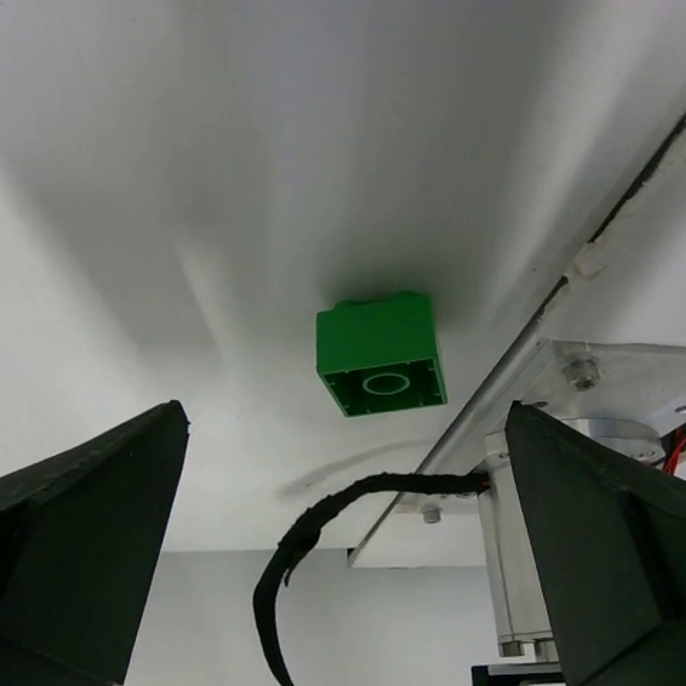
Relative to the metal base plate at (650,386), is steering to the left a move away from or toward it?
away from
Which vertical edge of the picture, right or left, is nearest to the metal base plate at (650,386)?
right
